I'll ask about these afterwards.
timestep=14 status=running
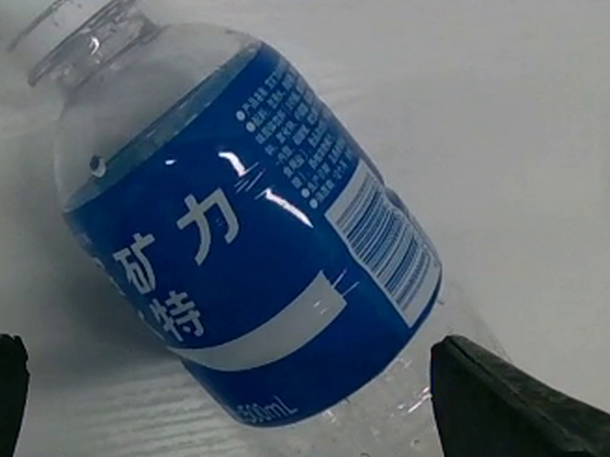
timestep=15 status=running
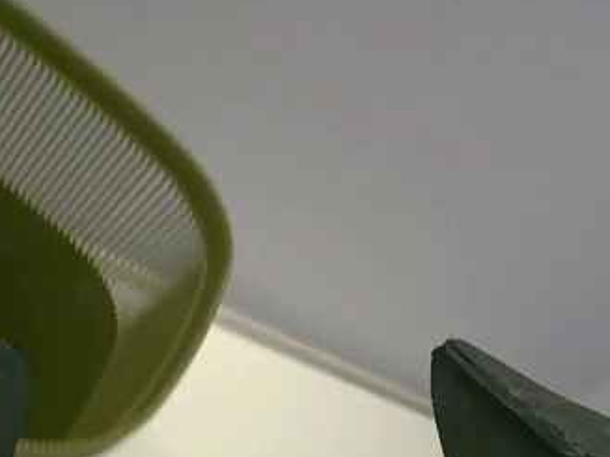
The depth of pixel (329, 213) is 0.777 m.
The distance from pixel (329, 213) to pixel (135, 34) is 0.276 m.
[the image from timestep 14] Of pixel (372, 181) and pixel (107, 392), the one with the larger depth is pixel (107, 392).
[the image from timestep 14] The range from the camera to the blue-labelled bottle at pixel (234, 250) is 0.139 m.
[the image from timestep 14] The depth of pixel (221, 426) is 0.202 m.
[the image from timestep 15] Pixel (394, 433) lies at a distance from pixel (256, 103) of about 0.475 m.
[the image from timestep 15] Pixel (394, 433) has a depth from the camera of 0.921 m.
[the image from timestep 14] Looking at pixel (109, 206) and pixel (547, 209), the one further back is pixel (547, 209).
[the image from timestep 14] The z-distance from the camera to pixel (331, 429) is 0.217 m.
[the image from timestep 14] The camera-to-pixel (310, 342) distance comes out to 0.146 m.
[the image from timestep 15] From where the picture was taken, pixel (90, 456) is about 0.261 m away.
